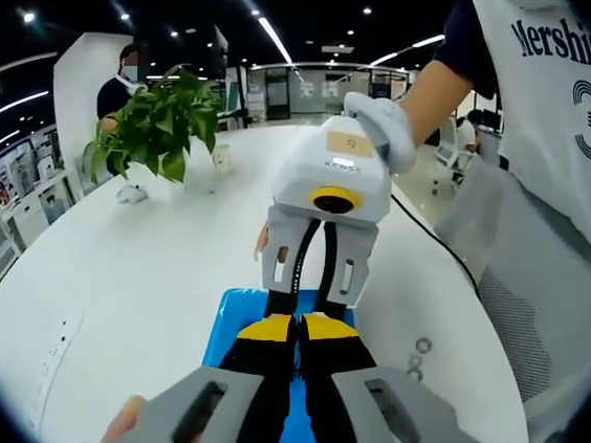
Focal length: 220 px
depth reading for the spot at pixel (347, 51): 4318mm
more remote of the spot at pixel (169, 148) and the spot at pixel (308, 106): The spot at pixel (308, 106)
the spot at pixel (396, 284) distance from lens: 264mm
the spot at pixel (184, 322) to the spot at pixel (222, 348) depth separation: 64mm
depth to the spot at pixel (324, 241): 355mm
3D dist the spot at pixel (169, 148) to the spot at pixel (184, 322): 380mm
